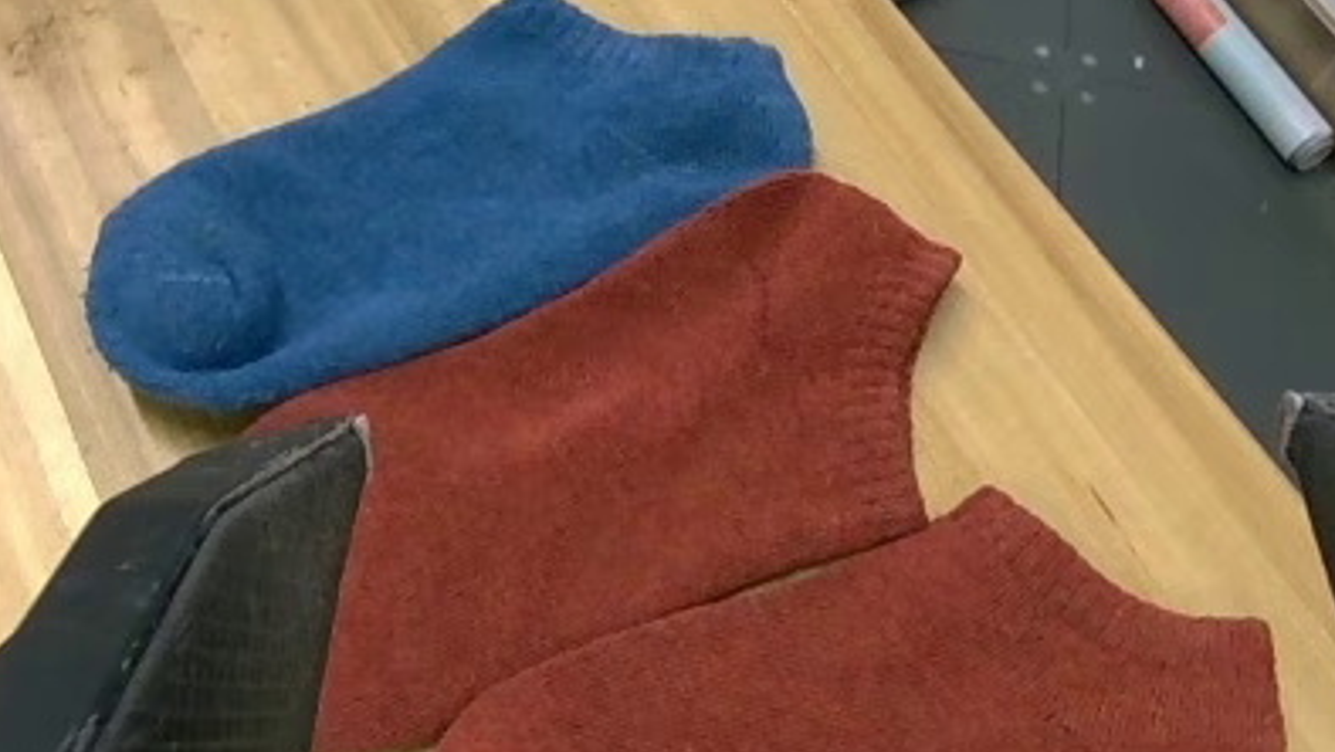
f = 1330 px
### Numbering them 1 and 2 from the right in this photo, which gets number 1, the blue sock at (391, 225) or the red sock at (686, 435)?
the red sock

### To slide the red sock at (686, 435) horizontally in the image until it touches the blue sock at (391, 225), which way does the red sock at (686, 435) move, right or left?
left

